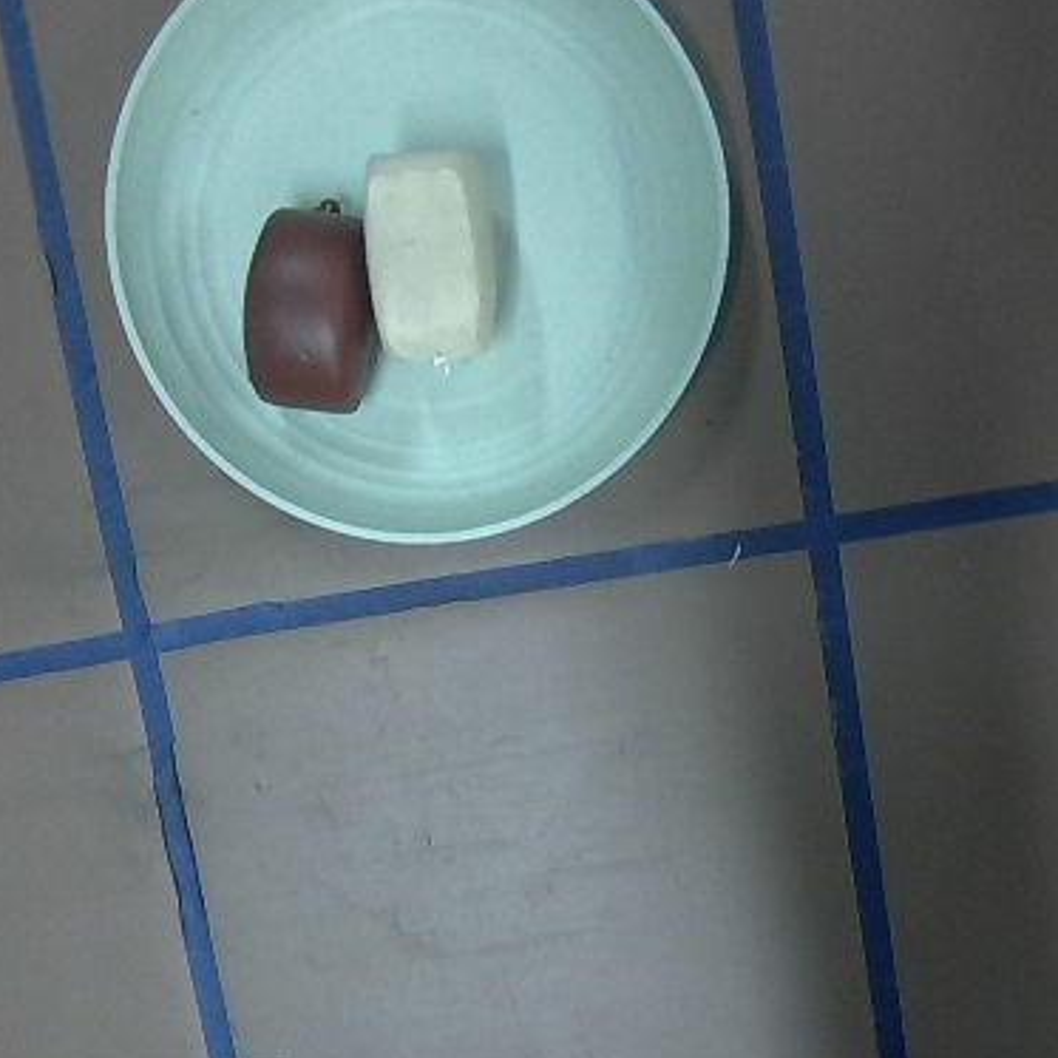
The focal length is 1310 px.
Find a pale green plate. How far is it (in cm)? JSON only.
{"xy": [321, 52], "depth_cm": 43.1}
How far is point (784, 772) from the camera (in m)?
0.46
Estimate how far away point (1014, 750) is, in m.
0.45
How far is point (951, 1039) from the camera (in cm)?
46.9
